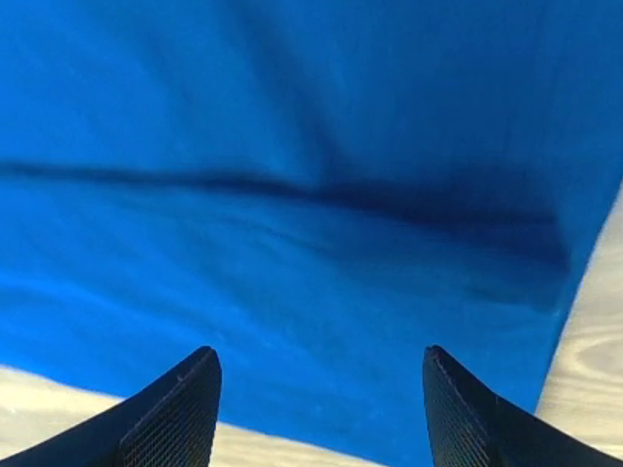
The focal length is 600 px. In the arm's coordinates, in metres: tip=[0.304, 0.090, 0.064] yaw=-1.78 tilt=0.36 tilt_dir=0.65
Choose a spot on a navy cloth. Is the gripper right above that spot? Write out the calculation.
Navy cloth: pixel (313, 144)
Going straight down, the gripper lands at: (360, 262)
Error right in the image ~ -0.013 m
Error up in the image ~ 0.038 m
Image right, in the arm's axes = (cos(yaw), sin(yaw)) = (cos(-1.78), sin(-1.78)) = (-0.208, -0.978)
Image up, in the arm's axes = (-sin(yaw), cos(yaw)) = (0.978, -0.208)
Move = error right * image right + error up * image up = -0.013 * (-0.208, -0.978) + 0.038 * (0.978, -0.208) = (0.040, 0.005) m
Target = tip + move = (0.304, 0.090) + (0.040, 0.005) = (0.344, 0.095) m
Distance to move = sqrt(0.040**2 + 0.005**2) = 0.040 m
Lined up (within 0.02 m)? 0.040 >= 0.02, so no
